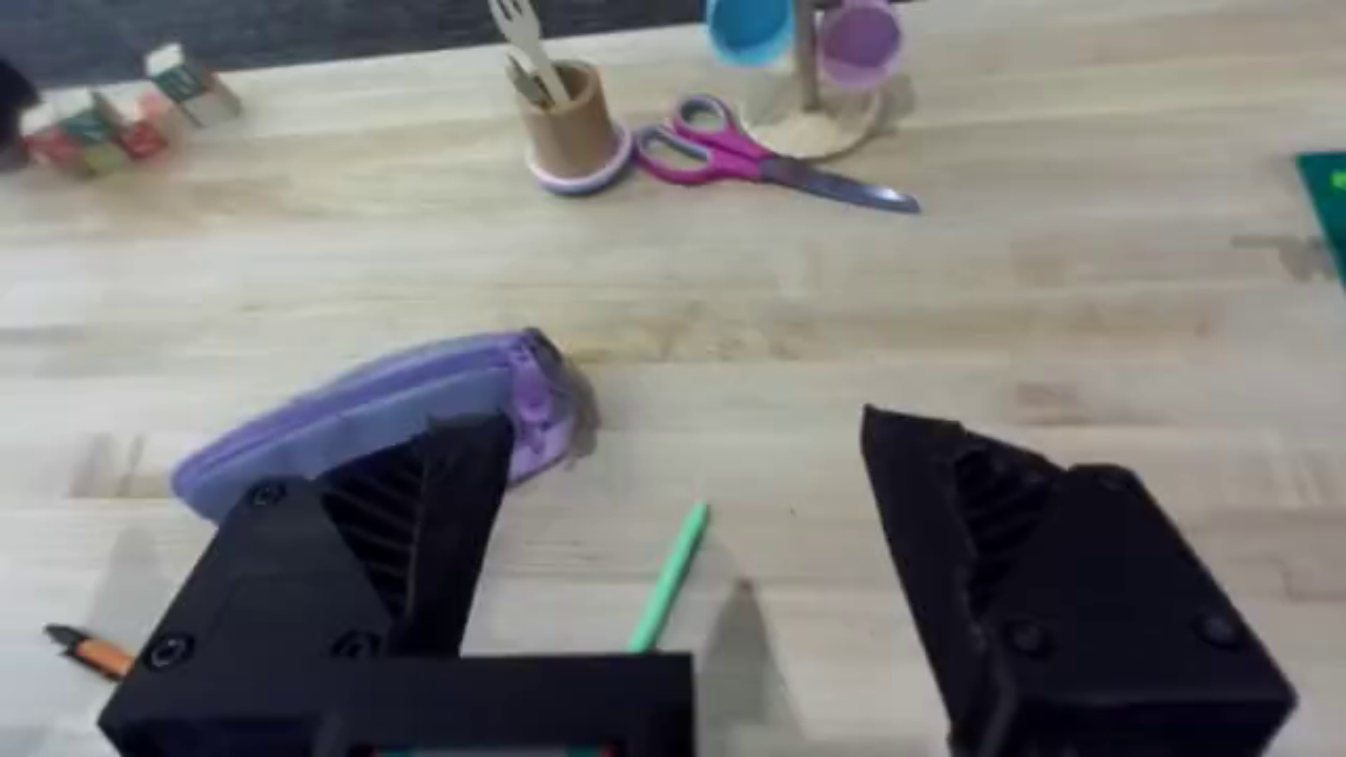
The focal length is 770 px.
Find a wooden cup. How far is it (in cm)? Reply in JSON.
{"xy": [562, 116], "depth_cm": 50.3}
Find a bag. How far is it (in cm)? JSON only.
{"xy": [379, 421], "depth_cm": 39.4}
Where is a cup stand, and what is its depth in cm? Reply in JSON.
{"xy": [810, 62], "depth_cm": 50.7}
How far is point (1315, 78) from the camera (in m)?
0.495
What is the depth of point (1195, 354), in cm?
42.4
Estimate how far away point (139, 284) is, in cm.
59.2
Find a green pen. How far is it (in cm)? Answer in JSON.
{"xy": [671, 573], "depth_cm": 41.1}
